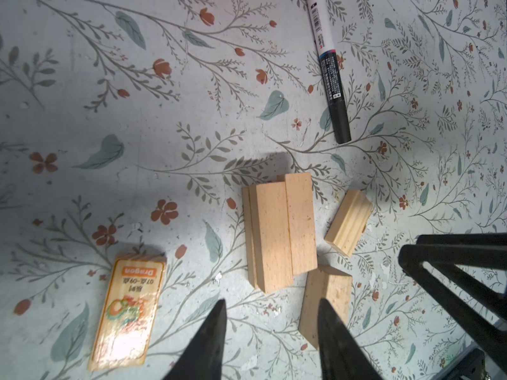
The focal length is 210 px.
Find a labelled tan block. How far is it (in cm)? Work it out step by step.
Position in the image: (348, 224)
Opposite edges: (336, 249), (364, 193)
Size in pixels = √((364 - 336)² + (249 - 193)²) = 63 px
Physical size ≈ 6.3 cm
Depth = focal length · physical size / size in pixels = 210 · 6.3 / 63 = 21.0 cm
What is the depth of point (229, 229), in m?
0.173
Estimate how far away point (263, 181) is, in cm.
18.7
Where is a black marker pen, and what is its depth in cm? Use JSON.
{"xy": [318, 12], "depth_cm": 19.6}
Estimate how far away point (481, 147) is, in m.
0.386
